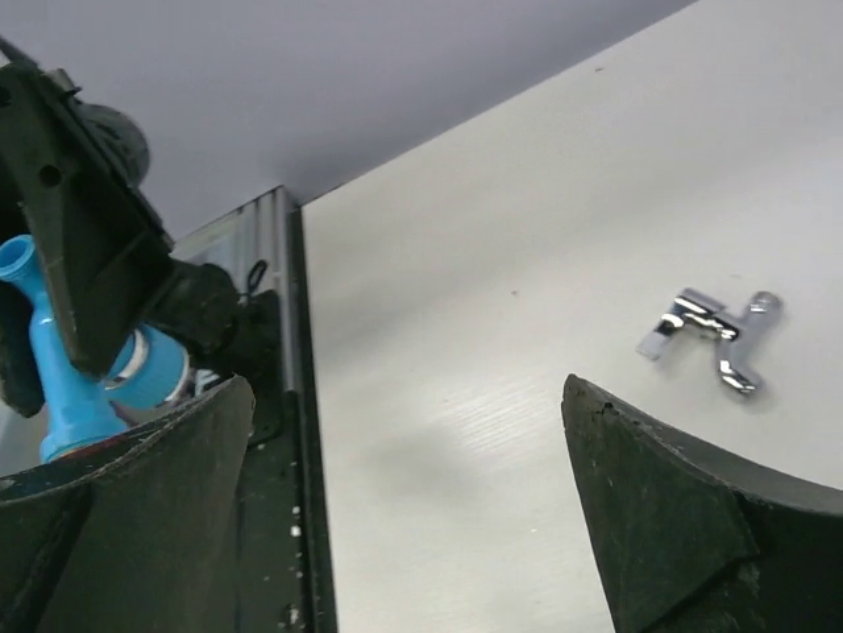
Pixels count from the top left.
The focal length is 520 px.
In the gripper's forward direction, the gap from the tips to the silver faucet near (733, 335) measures 5.7 inches.
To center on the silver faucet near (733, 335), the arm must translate right.
